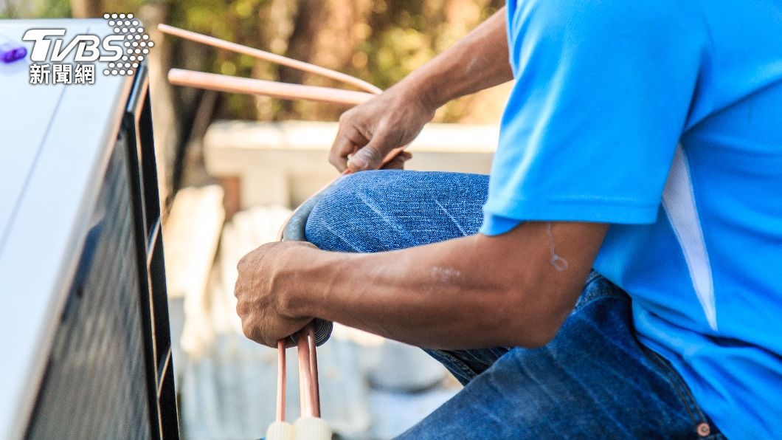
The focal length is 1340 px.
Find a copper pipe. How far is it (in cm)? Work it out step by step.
Position in the image: (268, 57)
Edge pixels: (157, 26), (381, 90)
Span in the image = √((381 − 157)² + (90 − 26)²) = 233 px
True span ≈ 29.1 cm
Depth = focal length × true span / span in the image = 1340 × 29.1 / 233 = 167.4 cm
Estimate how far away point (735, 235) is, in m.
1.233
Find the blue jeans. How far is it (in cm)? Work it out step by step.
Position in the image: (516, 377)
Edge pixels: (335, 186), (719, 437)
Span in the image = √((719 − 335)² + (437 − 186)²) = 459 px
True span ≈ 46.4 cm
Depth = focal length × true span / span in the image = 1340 × 46.4 / 459 = 135.5 cm
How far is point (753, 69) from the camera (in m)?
1.177
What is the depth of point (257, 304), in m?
1.386
